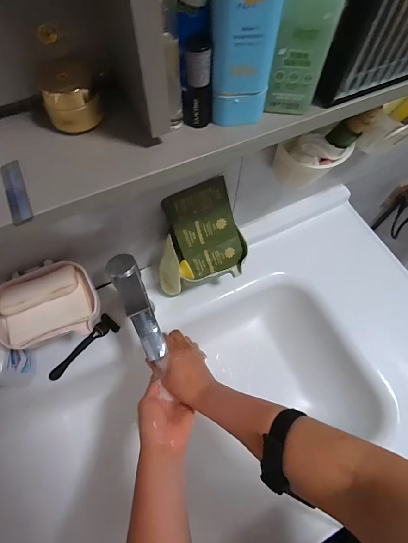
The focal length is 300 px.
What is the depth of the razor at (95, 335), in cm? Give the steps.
Edges: (51, 381), (113, 320)
Real span across the line of sight: about 15.3 cm
Apparent span = sqrt((113 - 51)^2 + (381 - 320)^2) = 87 px
Depth = focal length * real span / apparent span = 300 * 15.3 / 87 = 52.8 cm
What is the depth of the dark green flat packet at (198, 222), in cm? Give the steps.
Edges: (190, 186), (218, 273)
Real span across the line of sight: about 14.4 cm
Apparent span = sqrt((218 - 190)^2 + (273 - 186)^2) = 91 px
Depth = focal length * real span / apparent span = 300 * 14.4 / 91 = 47.5 cm
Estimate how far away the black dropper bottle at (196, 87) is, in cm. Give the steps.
Edges: (197, 35), (196, 128)
Real span across the line of sight: about 6.9 cm
Apparent span = sqrt((197 - 196)^2 + (128 - 35)^2) = 93 px
Depth = focal length * real span / apparent span = 300 * 6.9 / 93 = 22.3 cm
